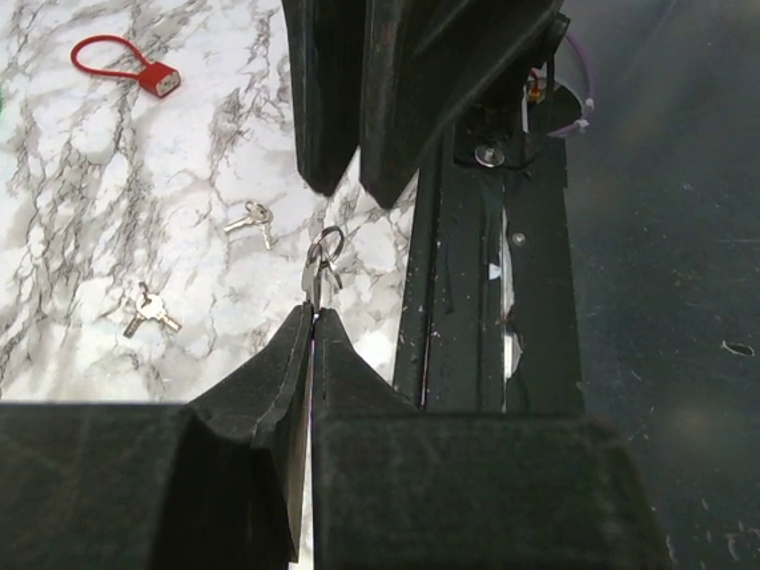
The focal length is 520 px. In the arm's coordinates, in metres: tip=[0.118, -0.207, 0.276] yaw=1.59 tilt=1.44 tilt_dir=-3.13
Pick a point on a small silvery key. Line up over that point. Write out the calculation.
Small silvery key: at (149, 304)
Spot straight below the gripper: (323, 481)
Gap right in the picture ≈ -0.147 m
Gap up in the picture ≈ 0.138 m
Picture right, in the arm's axes = (cos(yaw), sin(yaw)) = (cos(1.59), sin(1.59)) = (-0.019, 1.000)
Picture up, in the arm's axes = (-sin(yaw), cos(yaw)) = (-1.000, -0.019)
Move = gap right × picture right + gap up × picture up = -0.147 × (-0.019, 1.000) + 0.138 × (-1.000, -0.019) = (-0.135, -0.150) m
Goal = tip + move = (0.118, -0.207) + (-0.135, -0.150) = (-0.017, -0.357) m
Distance to move = √((-0.135)² + (-0.150)²) = 0.202 m
Lined up to begin with (within 0.02 m)? 0.202 ≥ 0.02, so no
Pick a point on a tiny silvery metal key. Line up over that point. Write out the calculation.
Tiny silvery metal key: at (258, 216)
Spot straight below the gripper: (323, 481)
Gap right in the picture ≈ -0.062 m
Gap up in the picture ≈ 0.228 m
Picture right, in the arm's axes = (cos(yaw), sin(yaw)) = (cos(1.59), sin(1.59)) = (-0.019, 1.000)
Picture up, in the arm's axes = (-sin(yaw), cos(yaw)) = (-1.000, -0.019)
Move = gap right × picture right + gap up × picture up = -0.062 × (-0.019, 1.000) + 0.228 × (-1.000, -0.019) = (-0.227, -0.066) m
Goal = tip + move = (0.118, -0.207) + (-0.227, -0.066) = (-0.109, -0.273) m
Distance to move = √((-0.227)² + (-0.066)²) = 0.236 m
Lined up to begin with (within 0.02 m)? 0.236 ≥ 0.02, so no
